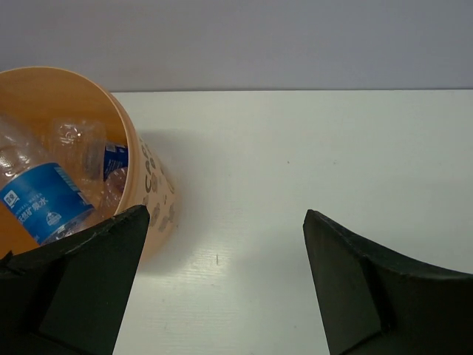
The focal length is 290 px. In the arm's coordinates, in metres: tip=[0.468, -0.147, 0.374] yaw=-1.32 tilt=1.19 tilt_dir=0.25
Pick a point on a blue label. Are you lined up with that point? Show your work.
Blue label: pixel (43, 197)
Spot straight below the gripper: (238, 255)
Error right in the image ≈ -0.185 m
Error up in the image ≈ 0.039 m
Image right, in the arm's axes = (cos(yaw), sin(yaw)) = (cos(-1.32), sin(-1.32)) = (0.248, -0.969)
Image up, in the arm's axes = (-sin(yaw), cos(yaw)) = (0.969, 0.248)
Move = error right · image right + error up · image up = -0.185 · (0.248, -0.969) + 0.039 · (0.969, 0.248) = (-0.008, 0.189) m
Goal = tip + move = (0.468, -0.147) + (-0.008, 0.189) = (0.460, 0.042) m
Distance to move = √((-0.008)² + 0.189²) = 0.189 m
Lined up (within 0.02 m)? 0.189 ≥ 0.02, so no
